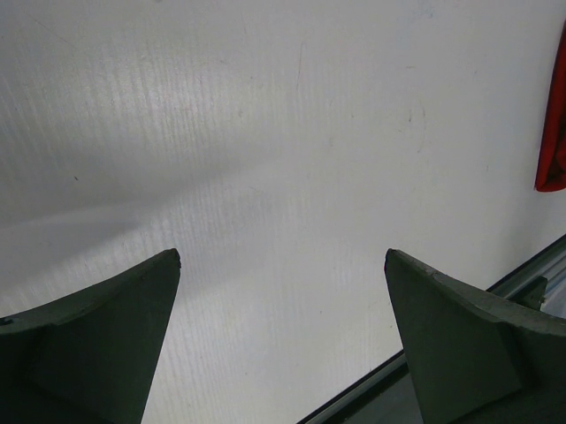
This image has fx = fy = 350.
What is the distance between the camera and pixel <89, 46> (centimeters)? Round it.
Relative to the camera, pixel <89, 46> sits at a depth of 13 cm.

What's the z-distance of pixel <354, 376> from the camera (centimeters)? Round it.
Pixel <354, 376> is at a depth of 32 cm.

Please tell me the depth of pixel <293, 300> as seen from the camera. Report lengths in centimeters. Round it.
Relative to the camera, pixel <293, 300> sits at a depth of 24 cm.

Estimate depth: pixel <428, 165>. Report lengths in centimeters. Round it.
From the lens, pixel <428, 165> is about 28 cm away.

between pixel <301, 44> and pixel <355, 206> which is further from camera
Between pixel <301, 44> and pixel <355, 206>, the greater distance from the camera belongs to pixel <355, 206>.

depth from camera for pixel <424, 61>
Report lengths in centimeters. Round it.
Looking through the camera, pixel <424, 61> is about 24 cm away.

